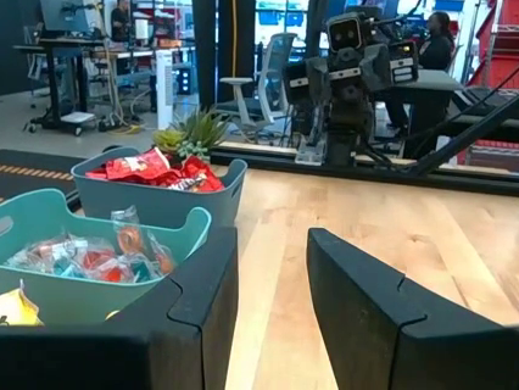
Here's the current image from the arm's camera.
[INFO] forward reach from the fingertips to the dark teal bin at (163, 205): 30.4 centimeters.
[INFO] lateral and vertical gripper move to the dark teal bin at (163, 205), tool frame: Left by 10.1 centimeters, down by 12.6 centimeters.
